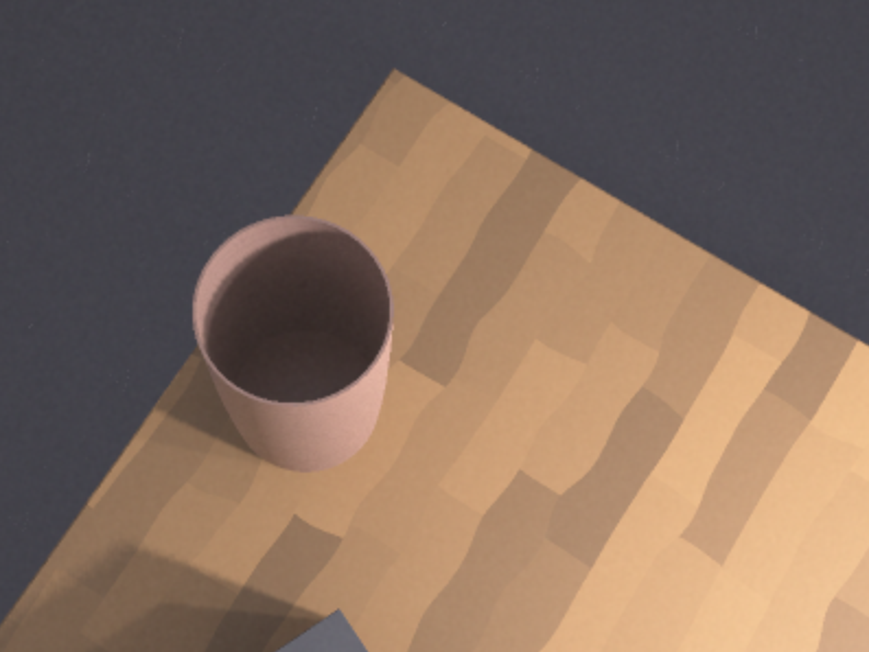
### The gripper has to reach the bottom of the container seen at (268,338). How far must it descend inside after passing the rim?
about 17.2 centimetres

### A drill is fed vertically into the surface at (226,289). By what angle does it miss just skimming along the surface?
about 0°

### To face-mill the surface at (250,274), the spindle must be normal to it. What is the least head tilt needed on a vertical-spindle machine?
about 89°

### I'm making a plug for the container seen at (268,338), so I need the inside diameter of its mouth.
about 9.9 centimetres

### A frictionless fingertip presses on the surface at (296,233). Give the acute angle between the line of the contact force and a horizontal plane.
about 0°

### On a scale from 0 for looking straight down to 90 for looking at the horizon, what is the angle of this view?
about 19°

